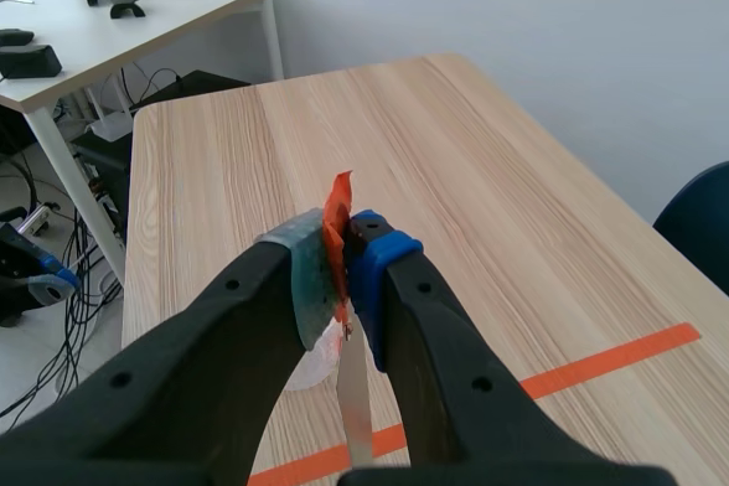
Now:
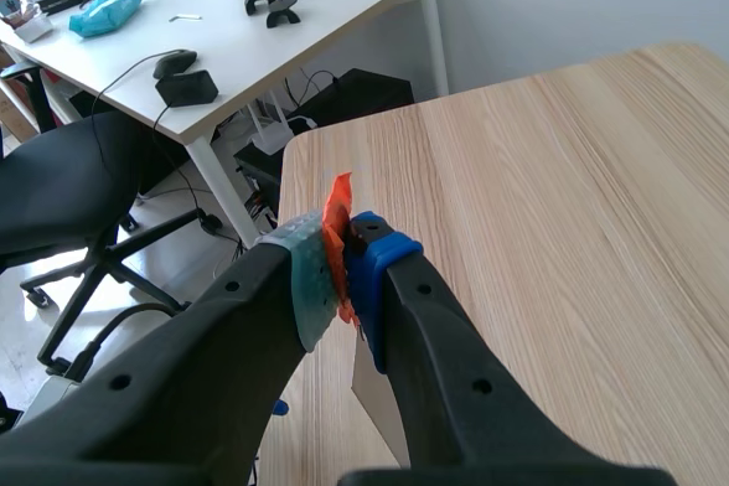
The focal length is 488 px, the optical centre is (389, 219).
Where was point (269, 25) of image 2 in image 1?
[113, 16]
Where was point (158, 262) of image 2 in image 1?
out of view
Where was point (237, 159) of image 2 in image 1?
[74, 145]
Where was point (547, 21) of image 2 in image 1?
[366, 38]
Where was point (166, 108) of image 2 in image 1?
[2, 79]
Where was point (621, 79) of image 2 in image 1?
[410, 75]
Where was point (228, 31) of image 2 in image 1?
[66, 18]
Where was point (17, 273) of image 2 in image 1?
out of view
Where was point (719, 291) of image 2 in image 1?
[458, 199]
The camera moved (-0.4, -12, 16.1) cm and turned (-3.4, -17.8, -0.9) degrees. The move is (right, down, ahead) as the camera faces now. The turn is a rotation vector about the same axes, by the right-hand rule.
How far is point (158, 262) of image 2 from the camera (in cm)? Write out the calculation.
Same point in image 1: out of view, so can't triangulate
Depth by eye ≈ 167.8 cm
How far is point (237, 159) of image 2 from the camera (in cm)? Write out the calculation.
Same point in image 1: (74, 145)
Lens distortion: small
Corrected for the turn = (74, 145) rotated by (3.4, 17.8, 0.9) degrees = (257, 123)
Shift in y = 123 − 159 = -36 px
Pixels from centre = 123 − 219 = -96 px
Depth = (focal length × move down − pixels from centre × move ahead) / shift = (488 × (-12) − (-96) × 16.1) / (-36) = (-5856 − (-1545.6)) / (-36) = -4310.4 / (-36) = 119.7 cm
